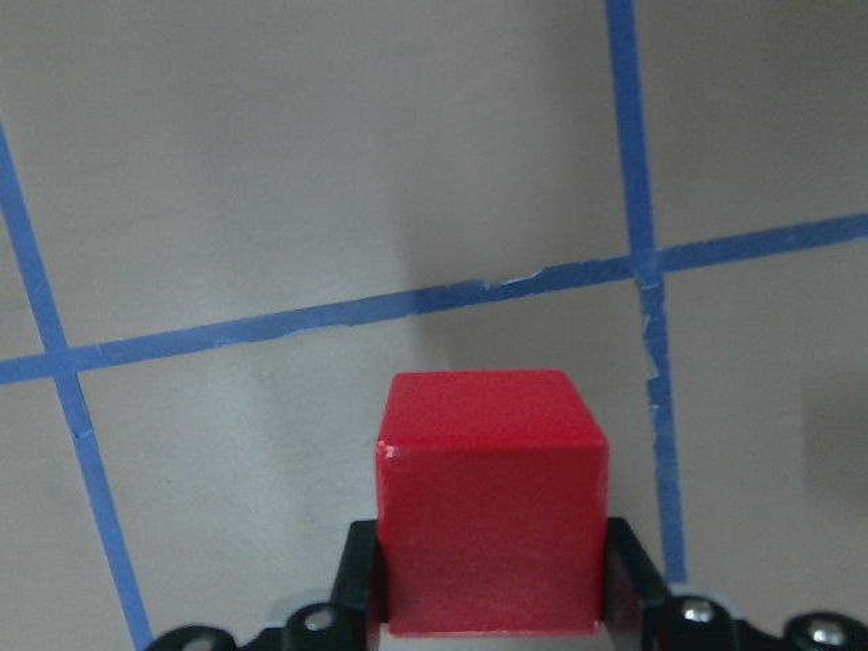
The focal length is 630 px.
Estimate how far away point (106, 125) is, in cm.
24.2
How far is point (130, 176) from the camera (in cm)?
24.6
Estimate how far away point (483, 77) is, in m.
0.235
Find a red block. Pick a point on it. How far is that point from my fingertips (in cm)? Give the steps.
Where the fingertips would meet: at (486, 553), depth ~ 16.0 cm
Red block: at (492, 457), depth ~ 13.5 cm
Forward = object depth - fingertip depth = 13.5 - 16.0 = -2.5 cm
Right of the fingertips ~ -0.1 cm
Down from the fingertips ~ -3.0 cm
Distance = sqrt(forward**2 + right**2 + down**2) = sqrt((-2.5)**2 + (-0.1)**2 + (-3.0)**2) = 3.9 cm
